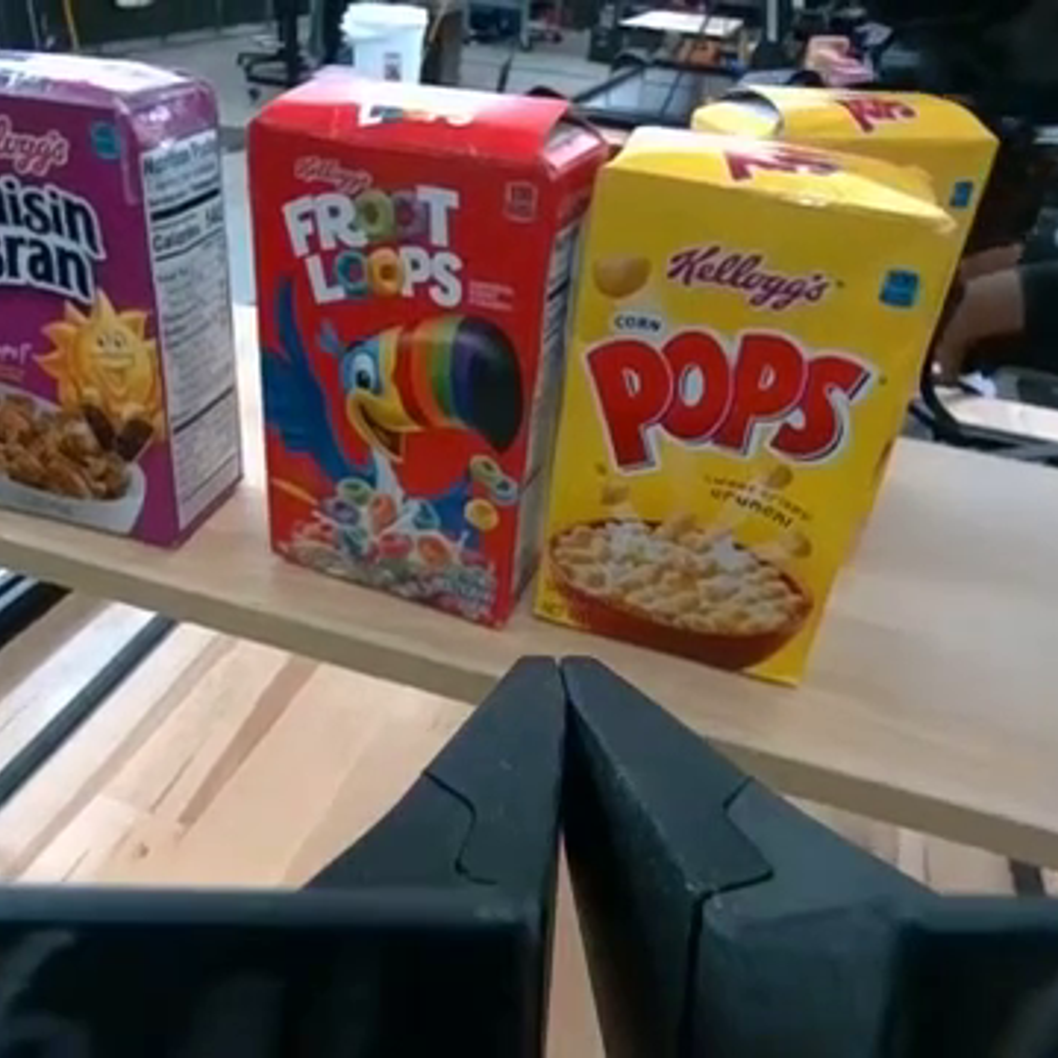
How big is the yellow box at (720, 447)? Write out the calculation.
Real size ≈ 12.3 cm
Edges: (670, 648), (795, 149)
Apparent size = √((795 − 670)² + (648 − 149)²) = 514 px
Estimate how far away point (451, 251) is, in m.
0.209
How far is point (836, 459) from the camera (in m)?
0.213
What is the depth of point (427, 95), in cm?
21.8
